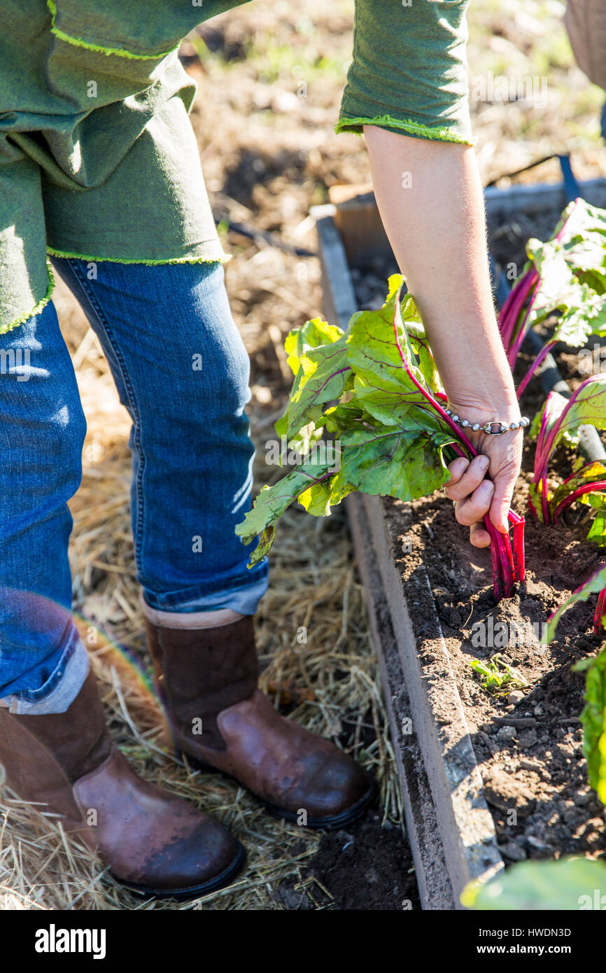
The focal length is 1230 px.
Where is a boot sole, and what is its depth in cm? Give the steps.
Location: (294, 815)
Opposite edges: (175, 754), (360, 816)
Apparent size = sqrt((360 - 175)^2 + (816 - 754)^2) = 195 px
True size ≈ 23.1 cm
Distance from the camera = focal length * true size / apparent size = 1230 * 23.1 / 195 = 145.7 cm
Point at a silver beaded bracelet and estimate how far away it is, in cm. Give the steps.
Location: (488, 424)
Opposite edges: (446, 414), (525, 427)
Apparent size = sqrt((525 - 446)^2 + (427 - 414)^2) = 80 px
True size ≈ 8.1 cm
Distance from the camera = focal length * true size / apparent size = 1230 * 8.1 / 80 = 124.5 cm
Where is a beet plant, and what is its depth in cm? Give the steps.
Location: (371, 426)
Opposite edges: (312, 321), (496, 596)
Apparent size = sqrt((496 - 312)^2 + (596 - 321)^2) = 331 px
True size ≈ 35.2 cm
Distance from the camera = focal length * true size / apparent size = 1230 * 35.2 / 331 = 130.8 cm
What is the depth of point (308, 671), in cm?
169.1
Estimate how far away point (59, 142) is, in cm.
116.0
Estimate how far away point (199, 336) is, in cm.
130.0
